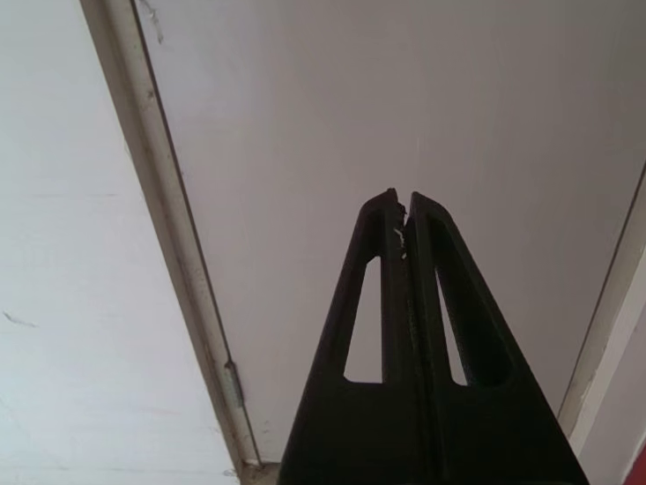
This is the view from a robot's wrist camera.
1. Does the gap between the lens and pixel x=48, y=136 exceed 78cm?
no
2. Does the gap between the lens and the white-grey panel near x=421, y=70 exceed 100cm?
no
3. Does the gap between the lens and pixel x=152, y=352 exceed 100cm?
no
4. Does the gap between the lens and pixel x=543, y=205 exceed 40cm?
yes
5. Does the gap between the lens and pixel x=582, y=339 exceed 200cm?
no
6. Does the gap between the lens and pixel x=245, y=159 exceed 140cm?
no
